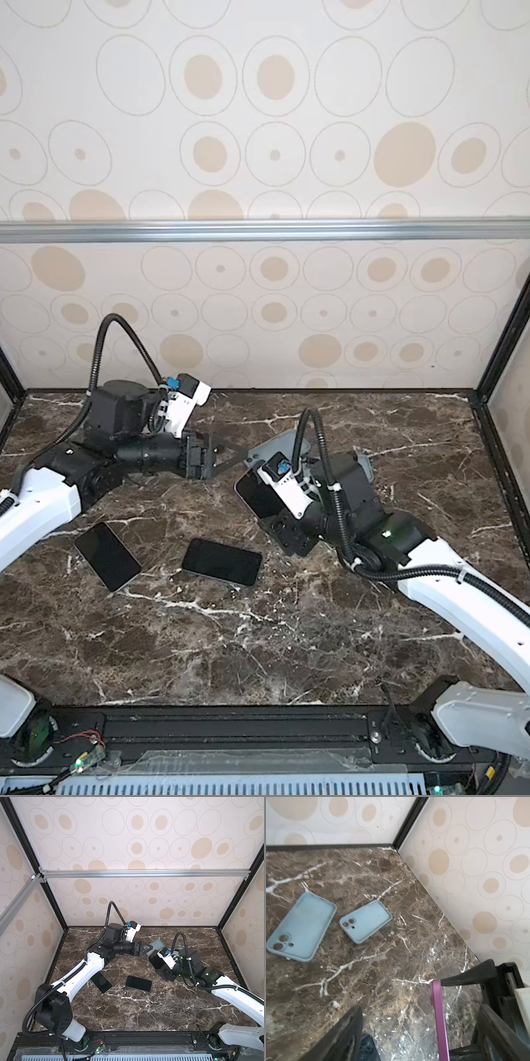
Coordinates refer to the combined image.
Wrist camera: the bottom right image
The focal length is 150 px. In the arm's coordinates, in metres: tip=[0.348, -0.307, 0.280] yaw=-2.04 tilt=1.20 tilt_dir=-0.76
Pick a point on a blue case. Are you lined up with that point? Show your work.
Blue case: at (301, 929)
Where the gripper would land, going straight down: (331, 1036)
Gap right in the image ≈ -0.112 m
Gap up in the image ≈ 0.173 m
Image right, in the arm's axes = (cos(yaw), sin(yaw)) = (cos(-2.04), sin(-2.04)) = (-0.452, -0.892)
Image up, in the arm's axes = (-sin(yaw), cos(yaw)) = (0.892, -0.452)
Move = gap right · image right + gap up · image up = -0.112 · (-0.452, -0.892) + 0.173 · (0.892, -0.452) = (0.205, 0.022) m
New position = tip + move = (0.348, -0.307) + (0.205, 0.022) = (0.553, -0.285) m
Distance to move = √(0.205² + 0.022²) = 0.206 m
Lined up (within 0.02 m)? 0.206 ≥ 0.02, so no
